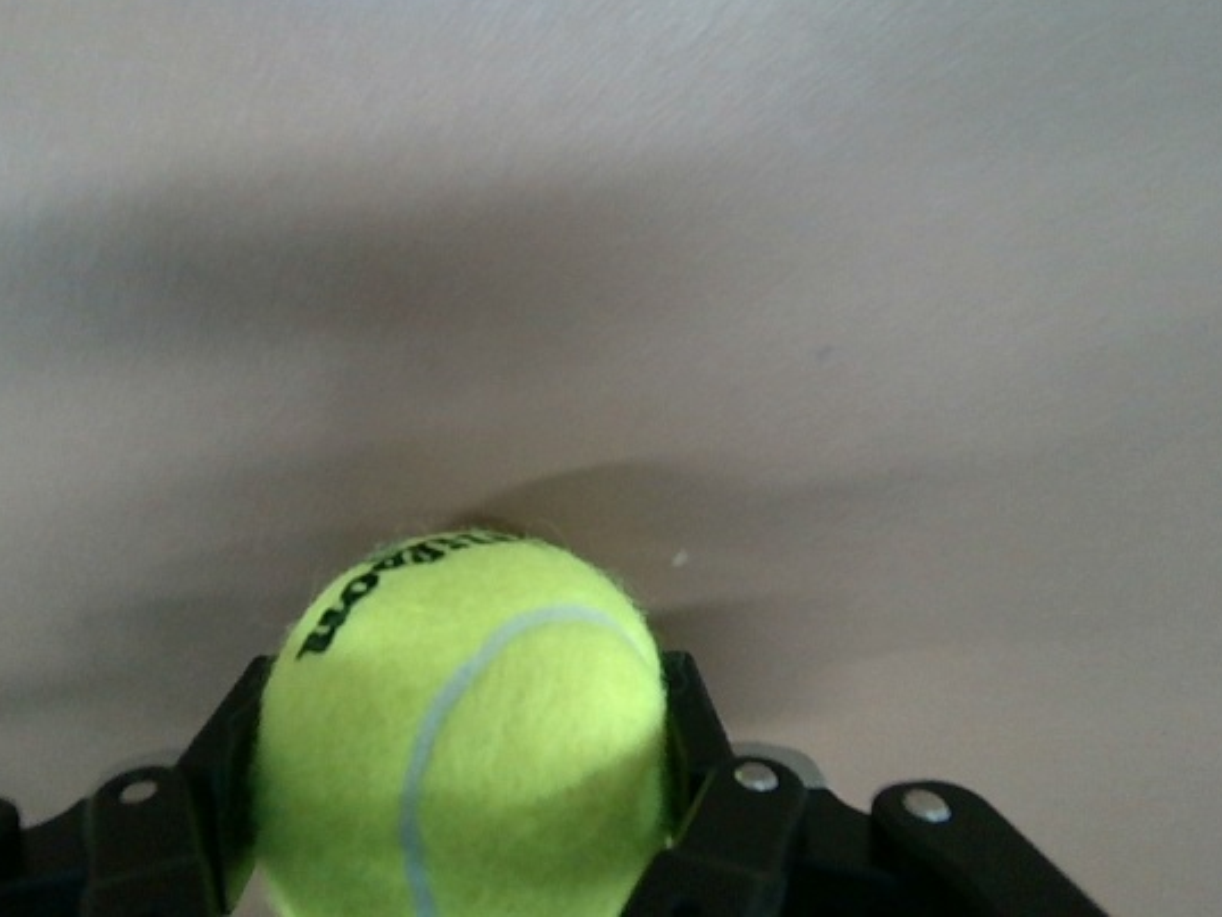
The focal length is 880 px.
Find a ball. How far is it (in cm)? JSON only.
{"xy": [463, 756], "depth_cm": 11.9}
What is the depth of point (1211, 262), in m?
0.148
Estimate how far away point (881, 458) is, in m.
0.158
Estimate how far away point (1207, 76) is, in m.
0.139
